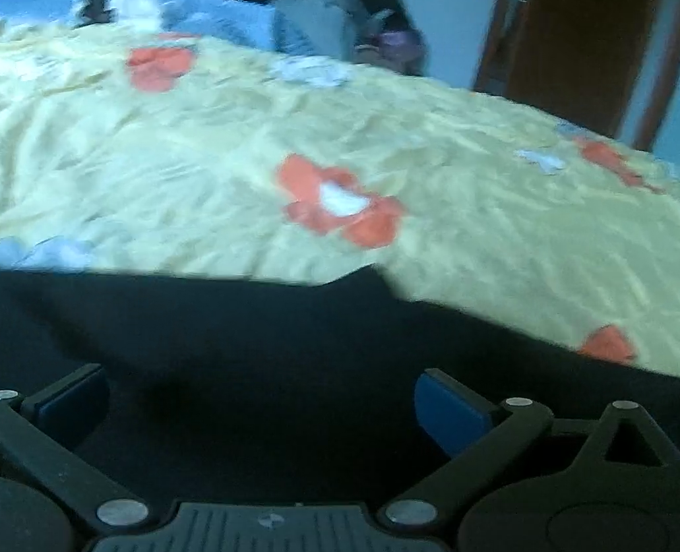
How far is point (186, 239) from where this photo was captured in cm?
27.4

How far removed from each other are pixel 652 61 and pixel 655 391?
248.4 cm

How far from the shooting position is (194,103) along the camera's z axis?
429 millimetres

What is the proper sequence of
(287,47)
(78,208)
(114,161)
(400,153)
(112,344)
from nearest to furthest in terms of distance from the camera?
(112,344) < (78,208) < (114,161) < (400,153) < (287,47)

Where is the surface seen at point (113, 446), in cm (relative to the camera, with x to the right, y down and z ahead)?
(-7.9, 6.2, 15.5)

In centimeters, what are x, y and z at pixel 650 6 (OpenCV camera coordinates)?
(160.1, -127.6, 181.9)

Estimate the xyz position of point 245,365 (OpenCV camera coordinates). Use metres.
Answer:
(-0.037, 0.036, 0.193)

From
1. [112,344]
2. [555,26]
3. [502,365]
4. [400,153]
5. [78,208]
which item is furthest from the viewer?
[555,26]

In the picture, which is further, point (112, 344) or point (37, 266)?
point (37, 266)

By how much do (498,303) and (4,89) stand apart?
1.592 ft

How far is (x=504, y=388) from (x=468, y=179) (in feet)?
0.797

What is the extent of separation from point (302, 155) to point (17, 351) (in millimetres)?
257

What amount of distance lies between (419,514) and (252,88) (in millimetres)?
496

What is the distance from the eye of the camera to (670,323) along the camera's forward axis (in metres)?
0.315

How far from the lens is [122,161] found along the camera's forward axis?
32.5 cm

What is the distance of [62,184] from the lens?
0.951ft

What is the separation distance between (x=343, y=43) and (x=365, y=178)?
63.32 inches

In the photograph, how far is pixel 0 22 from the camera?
1.806 feet

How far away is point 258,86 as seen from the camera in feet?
1.637

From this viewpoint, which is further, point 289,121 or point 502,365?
point 289,121

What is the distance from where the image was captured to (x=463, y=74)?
7.663 ft

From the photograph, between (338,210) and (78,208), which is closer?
(78,208)

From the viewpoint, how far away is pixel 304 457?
17.2cm
